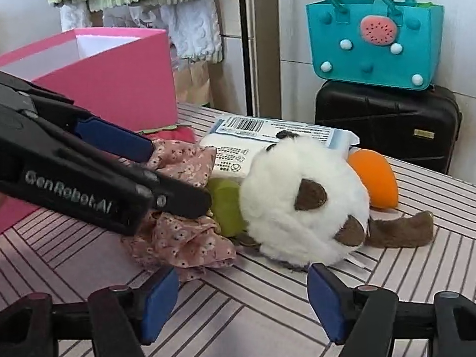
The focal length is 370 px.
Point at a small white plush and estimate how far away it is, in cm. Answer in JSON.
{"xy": [305, 205], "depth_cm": 18.8}
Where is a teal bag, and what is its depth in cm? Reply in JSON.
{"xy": [371, 39], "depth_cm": 71.4}
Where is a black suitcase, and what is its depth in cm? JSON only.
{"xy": [410, 126], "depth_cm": 74.5}
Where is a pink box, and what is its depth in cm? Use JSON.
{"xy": [117, 74], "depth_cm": 31.1}
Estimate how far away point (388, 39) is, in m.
0.704
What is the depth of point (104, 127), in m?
0.208
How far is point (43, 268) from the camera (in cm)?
23.1
